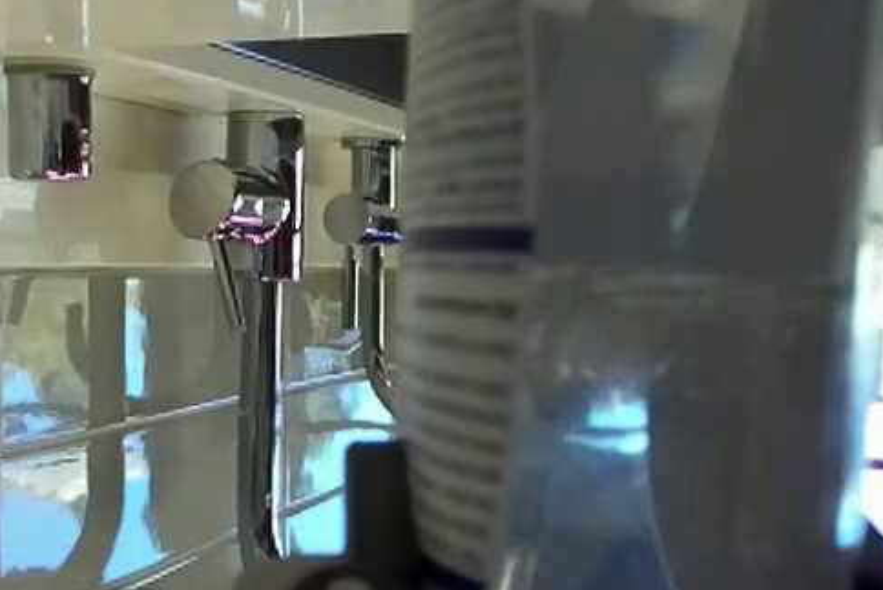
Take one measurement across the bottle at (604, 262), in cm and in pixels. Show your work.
True span ≈ 4.7 cm
Opposite edges: (405, 247), (870, 284)
Span in the image = √((870 − 405)² + (284 − 247)²) = 466 px
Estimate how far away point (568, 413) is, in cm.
13.1
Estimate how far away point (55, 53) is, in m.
0.643
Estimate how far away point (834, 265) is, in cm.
12.4
